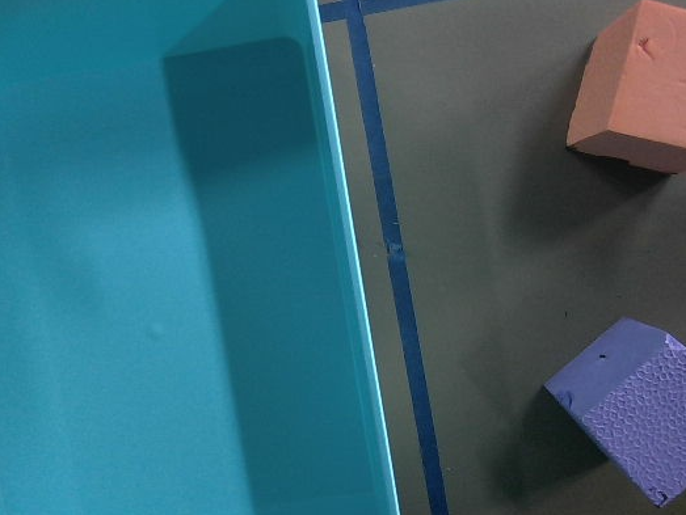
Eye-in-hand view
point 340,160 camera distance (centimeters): 24.5
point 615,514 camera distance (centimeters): 35.8
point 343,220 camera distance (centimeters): 24.8
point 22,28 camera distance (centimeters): 28.1
